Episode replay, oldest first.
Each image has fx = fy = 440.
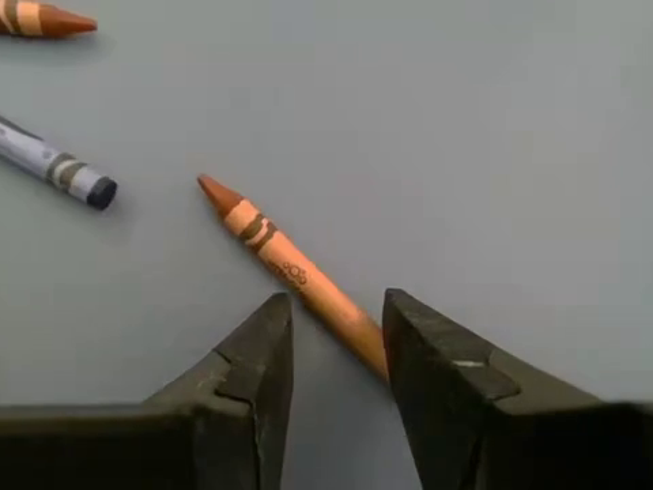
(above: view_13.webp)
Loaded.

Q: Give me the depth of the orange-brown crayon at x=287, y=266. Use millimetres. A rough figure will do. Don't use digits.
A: one hundred ten millimetres
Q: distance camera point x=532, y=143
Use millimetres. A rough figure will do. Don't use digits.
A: one hundred fifty-five millimetres
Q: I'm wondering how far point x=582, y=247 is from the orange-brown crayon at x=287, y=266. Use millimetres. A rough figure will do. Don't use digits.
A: ninety-seven millimetres
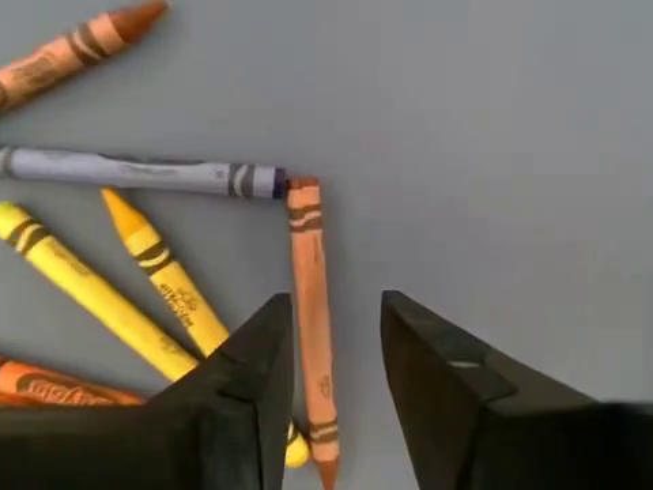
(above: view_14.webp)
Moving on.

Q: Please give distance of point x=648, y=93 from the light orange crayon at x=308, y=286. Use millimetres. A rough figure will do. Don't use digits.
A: ninety-eight millimetres
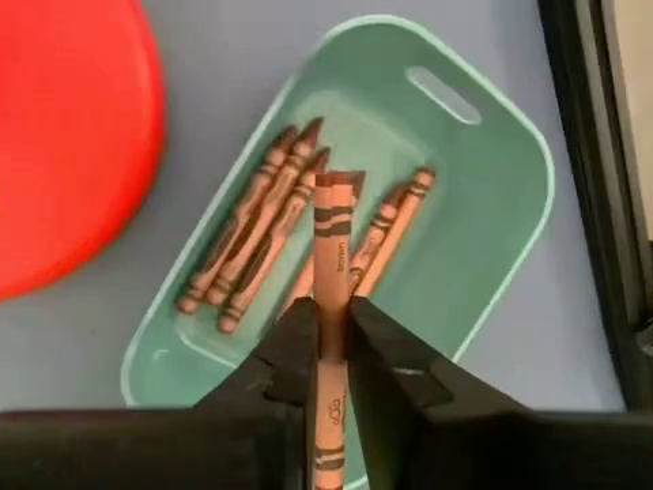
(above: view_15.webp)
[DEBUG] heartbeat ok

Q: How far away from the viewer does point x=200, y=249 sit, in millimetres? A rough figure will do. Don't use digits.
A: one hundred seventy-nine millimetres
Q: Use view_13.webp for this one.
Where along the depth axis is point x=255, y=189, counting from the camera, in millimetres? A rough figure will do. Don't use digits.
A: one hundred nineteen millimetres
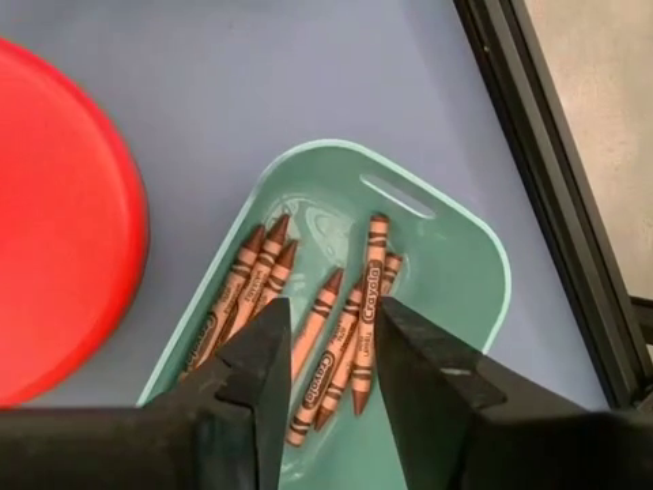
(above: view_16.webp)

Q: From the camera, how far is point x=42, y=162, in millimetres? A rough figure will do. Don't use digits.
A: one hundred fifty-three millimetres
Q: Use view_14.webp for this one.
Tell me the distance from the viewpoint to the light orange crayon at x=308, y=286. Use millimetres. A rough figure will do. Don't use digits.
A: one hundred twelve millimetres
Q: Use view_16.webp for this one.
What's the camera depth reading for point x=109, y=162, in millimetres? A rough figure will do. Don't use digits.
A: one hundred sixty-one millimetres
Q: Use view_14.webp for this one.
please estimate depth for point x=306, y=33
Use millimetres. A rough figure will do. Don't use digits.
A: one hundred eight millimetres
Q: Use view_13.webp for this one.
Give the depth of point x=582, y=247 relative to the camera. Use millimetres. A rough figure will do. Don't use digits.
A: one hundred forty-five millimetres
